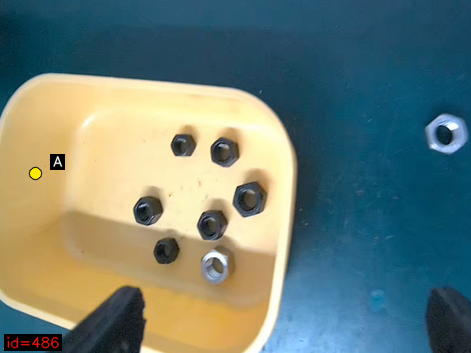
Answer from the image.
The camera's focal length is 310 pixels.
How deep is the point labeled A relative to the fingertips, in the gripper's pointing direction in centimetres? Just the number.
16.1
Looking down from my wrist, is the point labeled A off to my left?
yep
